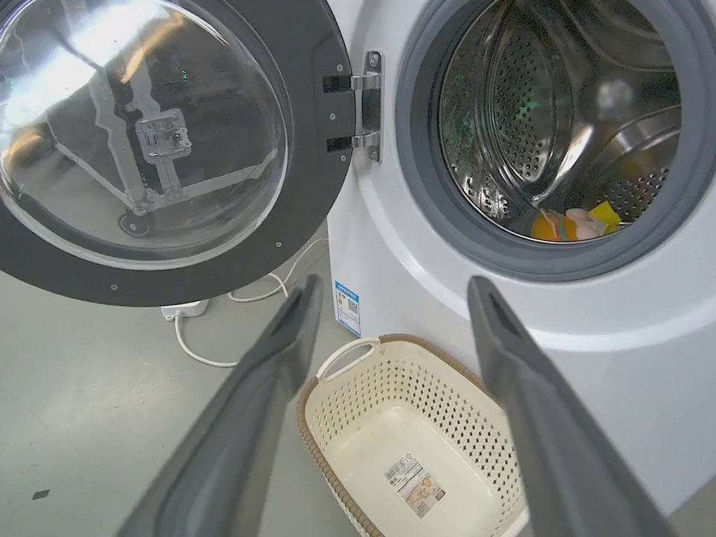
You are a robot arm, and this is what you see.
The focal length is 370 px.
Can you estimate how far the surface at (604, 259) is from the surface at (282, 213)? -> 0.393 m.
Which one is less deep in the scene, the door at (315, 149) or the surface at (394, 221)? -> The door at (315, 149).
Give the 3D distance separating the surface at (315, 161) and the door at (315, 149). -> 0.016 m.
